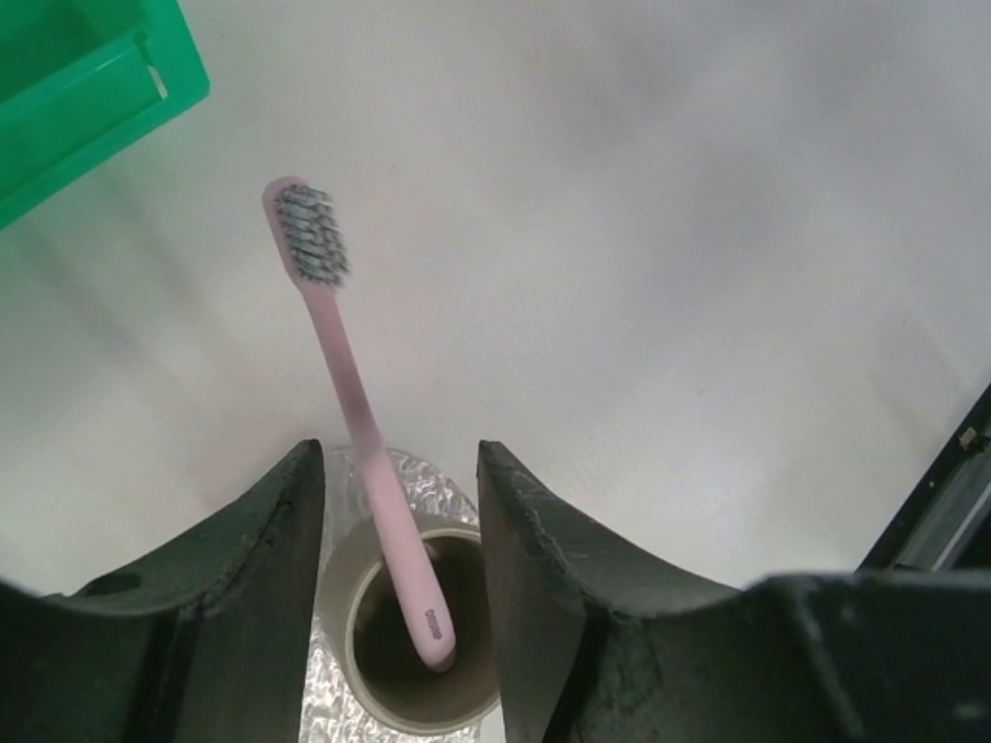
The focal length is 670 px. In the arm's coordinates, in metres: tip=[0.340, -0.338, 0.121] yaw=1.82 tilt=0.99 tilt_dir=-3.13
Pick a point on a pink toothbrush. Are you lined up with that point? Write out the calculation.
Pink toothbrush: at (344, 358)
Spot straight below the gripper: (372, 449)
Offset right in the picture ≈ -0.011 m
Offset up in the picture ≈ 0.021 m
Picture right, in the arm's axes = (cos(yaw), sin(yaw)) = (cos(1.82), sin(1.82)) = (-0.247, 0.969)
Picture up, in the arm's axes = (-sin(yaw), cos(yaw)) = (-0.969, -0.247)
Move = offset right · picture right + offset up · picture up = -0.011 · (-0.247, 0.969) + 0.021 · (-0.969, -0.247) = (-0.018, -0.016) m
Target = tip + move = (0.340, -0.338) + (-0.018, -0.016) = (0.322, -0.354) m
Distance to move = √((-0.018)² + (-0.016)²) = 0.024 m
Lined up (within 0.02 m)? 0.024 ≥ 0.02, so no
